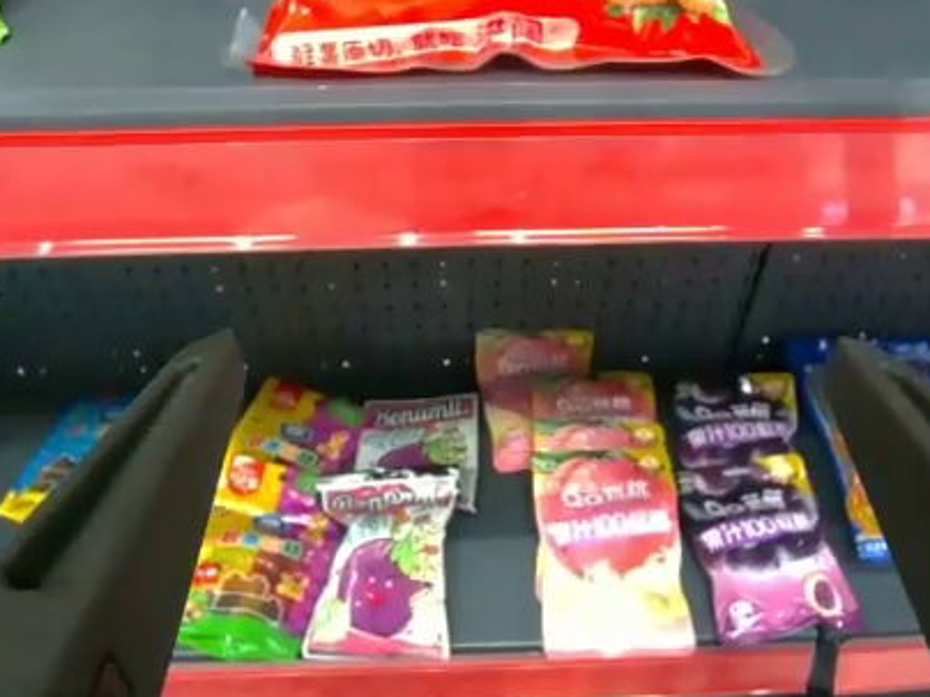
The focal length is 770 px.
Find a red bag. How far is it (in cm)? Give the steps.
Location: (378, 21)
Opposite edges: (268, 20), (730, 20)
Span in the image = 730 - 268 = 462 px
Real span ≈ 16.1 cm
Depth = focal length * real span / span in the image = 770 * 16.1 / 462 = 26.8 cm
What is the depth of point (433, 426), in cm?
67.8
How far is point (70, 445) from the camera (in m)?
0.648
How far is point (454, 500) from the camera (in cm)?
59.4
